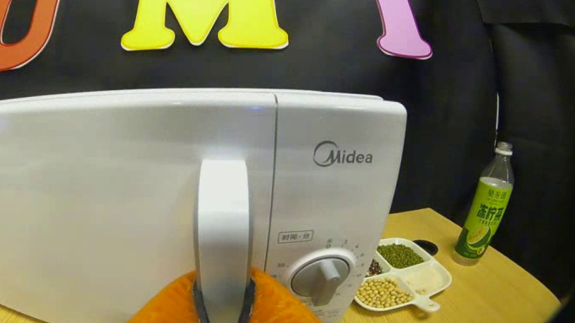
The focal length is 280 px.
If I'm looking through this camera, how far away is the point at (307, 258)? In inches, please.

5.6

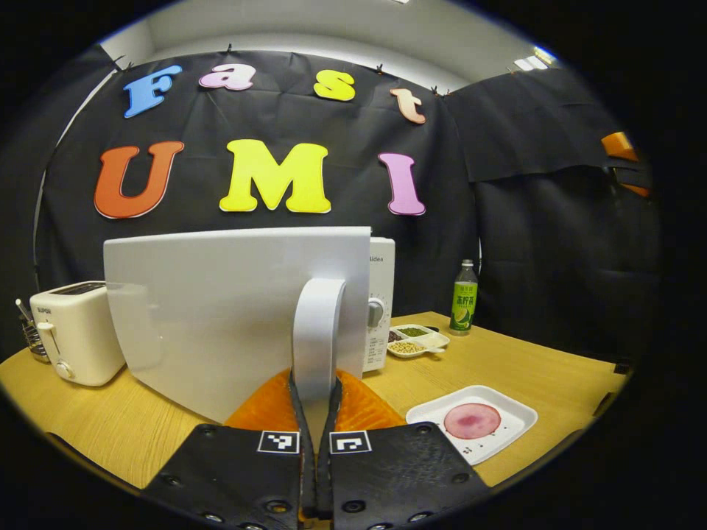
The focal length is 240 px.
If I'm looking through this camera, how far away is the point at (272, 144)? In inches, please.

25.3

